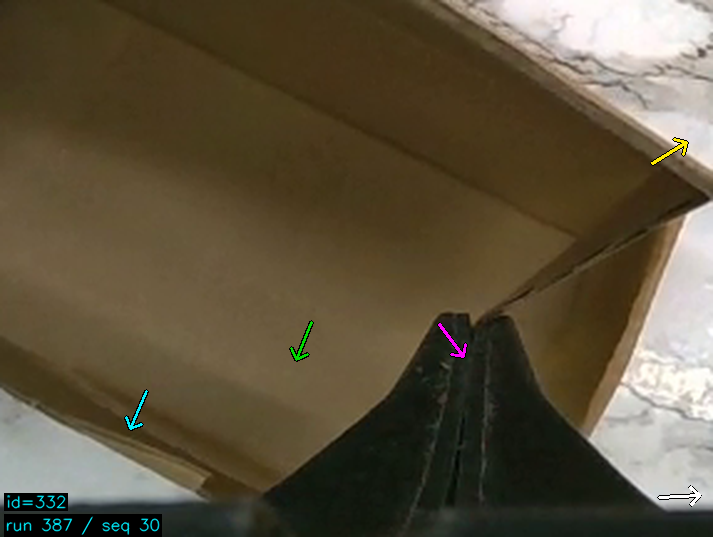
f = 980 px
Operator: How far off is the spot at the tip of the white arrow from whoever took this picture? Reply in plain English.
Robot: The spot at the tip of the white arrow has a depth from the camera of 236 mm.
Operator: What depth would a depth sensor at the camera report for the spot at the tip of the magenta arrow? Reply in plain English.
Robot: From the lens, the spot at the tip of the magenta arrow is about 127 mm away.
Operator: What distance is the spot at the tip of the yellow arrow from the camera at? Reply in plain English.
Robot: The distance from the camera to the spot at the tip of the yellow arrow is 250 mm.
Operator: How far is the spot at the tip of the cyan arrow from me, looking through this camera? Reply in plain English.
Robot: The spot at the tip of the cyan arrow appears at a camera distance of 244 mm.
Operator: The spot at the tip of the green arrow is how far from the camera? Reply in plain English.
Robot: The depth of the spot at the tip of the green arrow is 256 mm.
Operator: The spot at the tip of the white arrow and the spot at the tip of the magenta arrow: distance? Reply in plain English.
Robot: The distance from the spot at the tip of the white arrow to the spot at the tip of the magenta arrow is 139 mm.
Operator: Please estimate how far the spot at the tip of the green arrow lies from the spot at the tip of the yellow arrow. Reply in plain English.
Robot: The straight-line distance between the spot at the tip of the green arrow and the spot at the tip of the yellow arrow is 117 mm.
